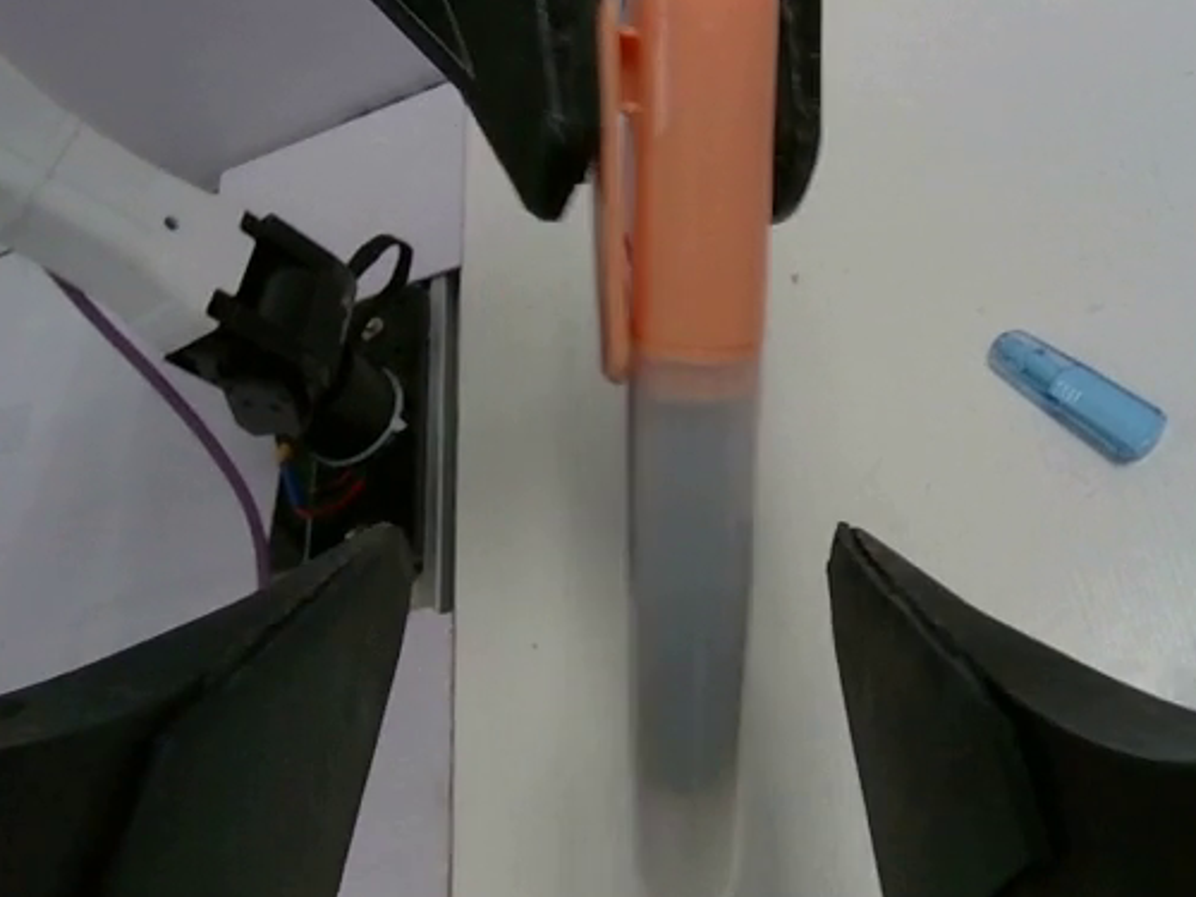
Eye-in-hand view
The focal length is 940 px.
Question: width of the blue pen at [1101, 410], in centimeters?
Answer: 2.7 cm

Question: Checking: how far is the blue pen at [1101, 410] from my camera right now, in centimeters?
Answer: 40.9 cm

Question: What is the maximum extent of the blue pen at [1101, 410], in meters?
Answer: 0.085 m

